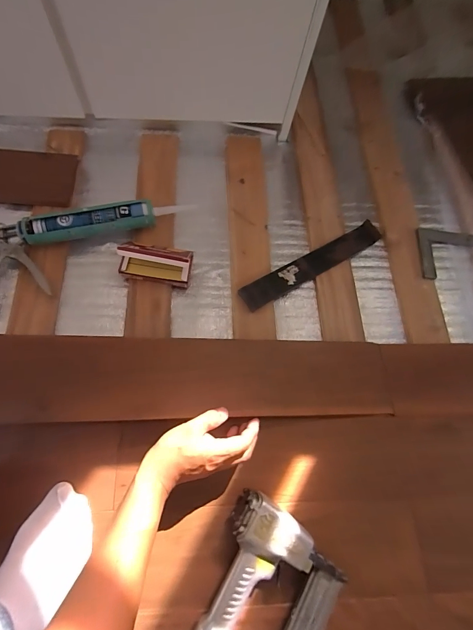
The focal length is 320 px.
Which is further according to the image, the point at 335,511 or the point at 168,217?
the point at 168,217

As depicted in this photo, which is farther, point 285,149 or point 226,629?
point 285,149

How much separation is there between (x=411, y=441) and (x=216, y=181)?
0.61m

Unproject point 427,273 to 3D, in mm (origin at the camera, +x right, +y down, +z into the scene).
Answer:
(387, -86, 668)

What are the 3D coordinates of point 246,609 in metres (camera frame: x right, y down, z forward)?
(0.012, 0.402, 0.446)

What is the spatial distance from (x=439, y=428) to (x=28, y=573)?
63.4 cm

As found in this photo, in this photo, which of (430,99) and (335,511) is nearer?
(335,511)

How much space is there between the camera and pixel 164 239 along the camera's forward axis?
2.081ft

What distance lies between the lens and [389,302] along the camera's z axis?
648 millimetres

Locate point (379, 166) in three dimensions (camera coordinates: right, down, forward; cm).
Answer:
(33.6, -35.4, 76.5)

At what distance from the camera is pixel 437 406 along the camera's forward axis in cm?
56.2

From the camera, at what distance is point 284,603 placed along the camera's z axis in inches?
18.03

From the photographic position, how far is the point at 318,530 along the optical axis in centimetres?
48.8

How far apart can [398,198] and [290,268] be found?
13.31 inches

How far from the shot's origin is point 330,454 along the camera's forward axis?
52.4cm

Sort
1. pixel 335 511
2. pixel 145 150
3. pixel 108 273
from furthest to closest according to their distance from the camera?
pixel 145 150 > pixel 108 273 > pixel 335 511

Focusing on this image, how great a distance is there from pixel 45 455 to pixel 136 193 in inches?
20.15

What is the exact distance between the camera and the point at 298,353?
0.55m

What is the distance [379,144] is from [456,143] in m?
0.18

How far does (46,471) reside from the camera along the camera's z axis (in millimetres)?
455

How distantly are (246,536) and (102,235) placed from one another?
550 mm

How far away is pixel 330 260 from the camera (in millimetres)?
646

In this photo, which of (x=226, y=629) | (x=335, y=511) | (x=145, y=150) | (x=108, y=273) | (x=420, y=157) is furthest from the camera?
(x=420, y=157)
